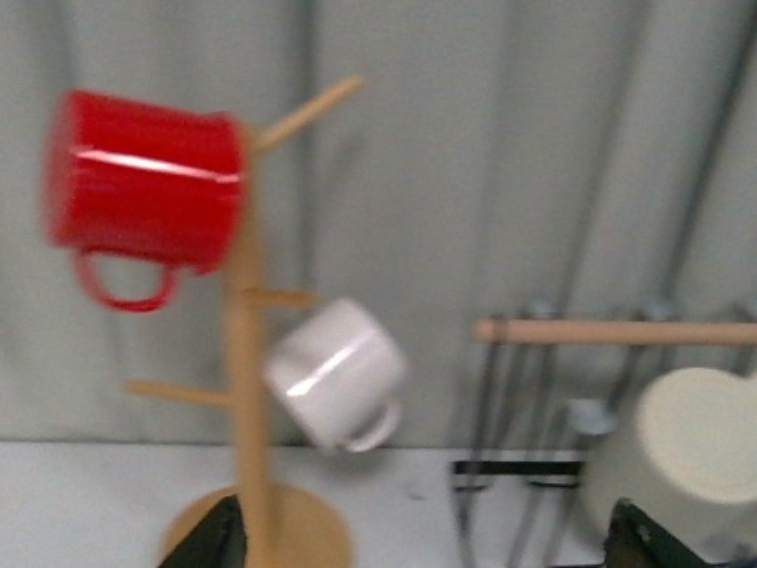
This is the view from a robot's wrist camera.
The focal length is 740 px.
I'm curious how wide the white mug at [335, 370] is. -> approximately 6.9 centimeters
Between the white mug at [335, 370] and the wooden mug tree, what's closest to the camera? -> the white mug
Compute the norm of the vector from the white mug at [335, 370] to the wooden mug tree at [298, 539]. -> approximately 14.5 centimeters
